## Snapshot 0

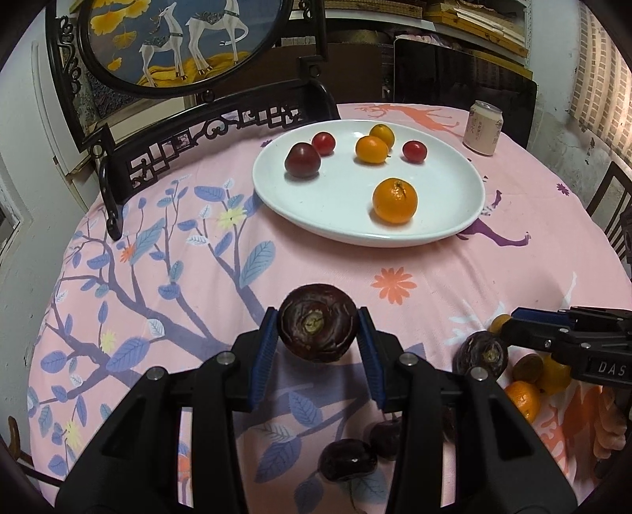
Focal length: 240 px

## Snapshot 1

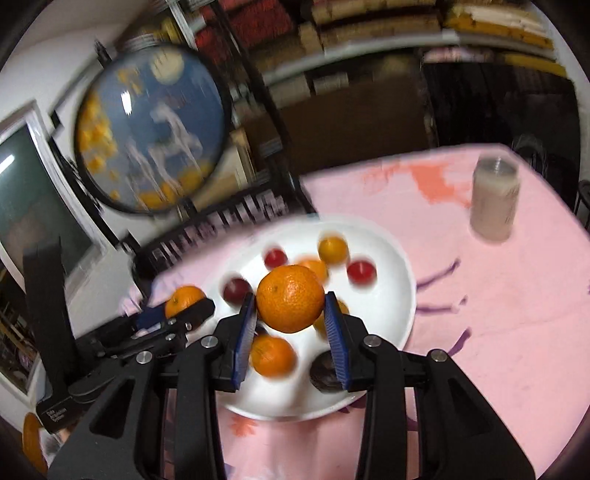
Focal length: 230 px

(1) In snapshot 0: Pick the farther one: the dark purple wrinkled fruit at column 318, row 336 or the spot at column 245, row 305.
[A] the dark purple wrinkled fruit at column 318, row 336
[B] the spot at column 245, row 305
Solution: B
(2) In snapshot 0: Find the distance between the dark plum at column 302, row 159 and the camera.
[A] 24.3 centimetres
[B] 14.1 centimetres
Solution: A
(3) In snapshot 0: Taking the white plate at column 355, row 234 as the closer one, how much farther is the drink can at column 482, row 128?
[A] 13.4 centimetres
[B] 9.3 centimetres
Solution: A
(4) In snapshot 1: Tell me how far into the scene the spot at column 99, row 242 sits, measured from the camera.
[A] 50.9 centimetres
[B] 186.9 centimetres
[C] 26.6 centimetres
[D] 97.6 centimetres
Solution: D
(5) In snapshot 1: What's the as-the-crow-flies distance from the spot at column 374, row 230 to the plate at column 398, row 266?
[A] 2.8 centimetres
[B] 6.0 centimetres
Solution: B
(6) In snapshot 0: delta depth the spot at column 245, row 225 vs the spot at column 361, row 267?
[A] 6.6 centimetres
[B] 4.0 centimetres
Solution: B
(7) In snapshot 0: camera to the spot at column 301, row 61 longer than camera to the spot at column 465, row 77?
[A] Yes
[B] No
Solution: B
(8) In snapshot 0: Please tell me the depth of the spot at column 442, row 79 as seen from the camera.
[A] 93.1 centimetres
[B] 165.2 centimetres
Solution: B
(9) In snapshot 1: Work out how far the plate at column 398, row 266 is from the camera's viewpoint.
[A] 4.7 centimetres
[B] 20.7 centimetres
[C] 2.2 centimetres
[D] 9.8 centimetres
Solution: B
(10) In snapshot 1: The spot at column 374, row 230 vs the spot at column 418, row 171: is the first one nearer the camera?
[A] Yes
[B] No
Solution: A
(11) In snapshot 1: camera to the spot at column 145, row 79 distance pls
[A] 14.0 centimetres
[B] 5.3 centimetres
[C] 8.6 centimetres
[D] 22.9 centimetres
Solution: D
